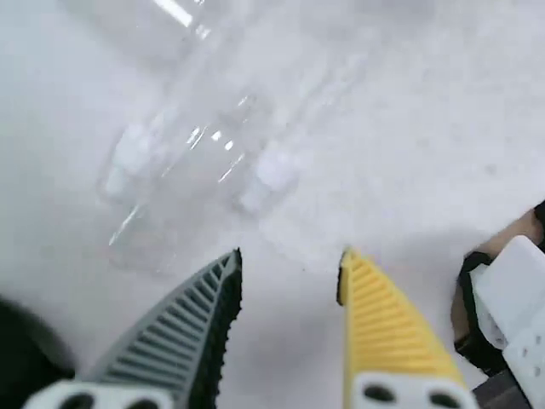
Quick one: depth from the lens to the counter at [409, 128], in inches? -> Looks like 8.5 inches.
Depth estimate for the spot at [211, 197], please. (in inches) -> 9.3 inches or so.
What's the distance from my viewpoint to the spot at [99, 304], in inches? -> The depth is 10.6 inches.
